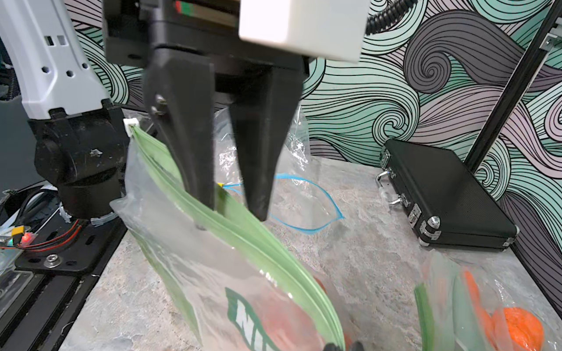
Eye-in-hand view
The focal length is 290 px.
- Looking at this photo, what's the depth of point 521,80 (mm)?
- 632 mm.
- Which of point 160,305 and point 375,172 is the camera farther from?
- Point 375,172.
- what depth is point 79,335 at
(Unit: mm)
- 342 mm.
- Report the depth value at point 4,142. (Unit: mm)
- 570 mm.
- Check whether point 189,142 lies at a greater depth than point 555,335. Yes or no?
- No.
